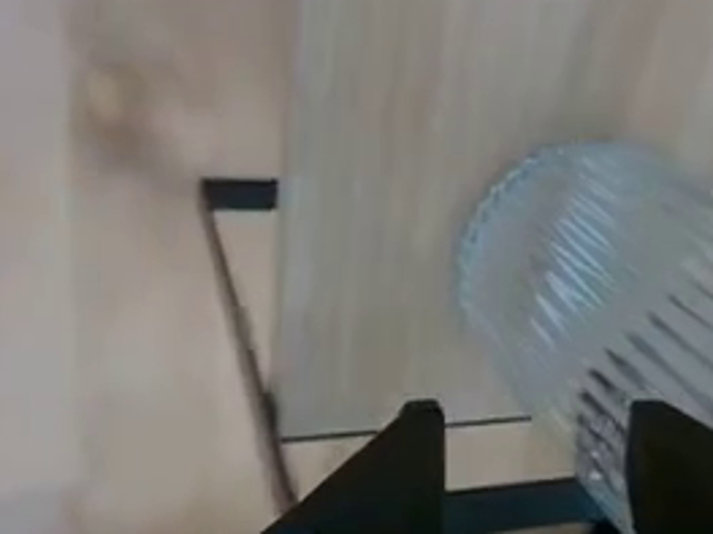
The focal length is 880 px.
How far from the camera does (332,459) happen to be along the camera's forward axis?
0.598 feet

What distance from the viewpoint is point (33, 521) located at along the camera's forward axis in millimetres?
346

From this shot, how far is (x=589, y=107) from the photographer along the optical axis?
0.543 feet

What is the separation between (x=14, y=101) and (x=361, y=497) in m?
0.241

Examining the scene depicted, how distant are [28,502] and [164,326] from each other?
0.287ft

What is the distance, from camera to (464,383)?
18.6cm

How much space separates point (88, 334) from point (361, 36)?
20.4cm

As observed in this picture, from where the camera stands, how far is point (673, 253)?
136 millimetres

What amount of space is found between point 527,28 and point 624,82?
0.024 m

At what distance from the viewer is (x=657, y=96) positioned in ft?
0.551

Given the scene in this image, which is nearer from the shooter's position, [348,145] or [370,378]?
[348,145]

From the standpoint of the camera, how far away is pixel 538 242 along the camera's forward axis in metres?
0.155

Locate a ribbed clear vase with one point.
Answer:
[662,370]

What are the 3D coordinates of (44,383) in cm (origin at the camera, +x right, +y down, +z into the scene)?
(-10.9, 4.1, 32.3)

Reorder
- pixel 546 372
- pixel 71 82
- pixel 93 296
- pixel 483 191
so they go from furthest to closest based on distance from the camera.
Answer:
1. pixel 93 296
2. pixel 71 82
3. pixel 483 191
4. pixel 546 372

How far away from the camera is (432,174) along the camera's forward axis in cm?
16.4

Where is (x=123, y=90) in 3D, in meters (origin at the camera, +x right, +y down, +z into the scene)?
(-0.073, -0.056, 0.288)
